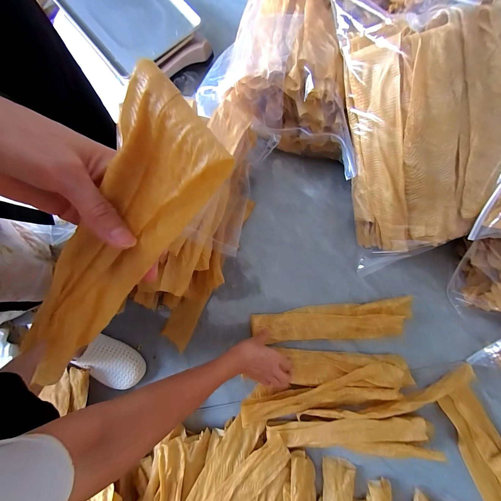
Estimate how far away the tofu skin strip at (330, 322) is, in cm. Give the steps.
Edge pixels: (251, 331), (410, 315)
Physical span ≈ 38.0 cm
Apparent span = √((410 − 251)² + (331 − 315)²) = 160 px
Focal length ≈ 230 px
Distance = focal length × physical span ÷ apparent span = 230 × 38.0 ÷ 160 = 54.6 cm
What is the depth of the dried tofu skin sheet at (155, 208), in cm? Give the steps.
Edge pixels: (164, 73), (35, 385)
Physical span ≈ 28.3 cm
Apparent span = √((164 − 35)² + (385 − 73)²) = 338 px
Distance = focal length × physical span ÷ apparent span = 230 × 28.3 ÷ 338 = 19.3 cm
